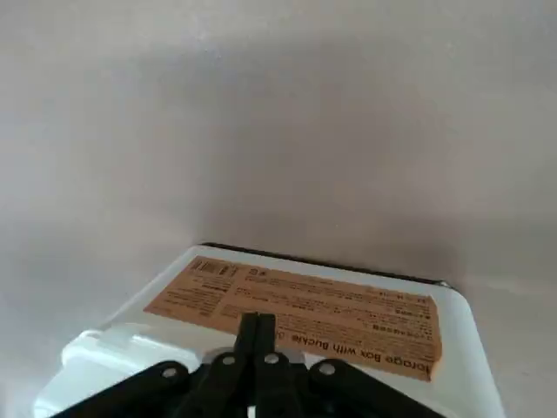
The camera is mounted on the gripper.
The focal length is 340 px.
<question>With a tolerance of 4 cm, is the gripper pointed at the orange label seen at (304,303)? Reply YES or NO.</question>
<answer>YES</answer>
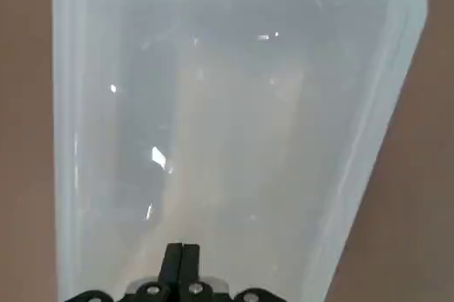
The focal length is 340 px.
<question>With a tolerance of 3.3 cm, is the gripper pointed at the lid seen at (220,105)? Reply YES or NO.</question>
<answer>NO</answer>
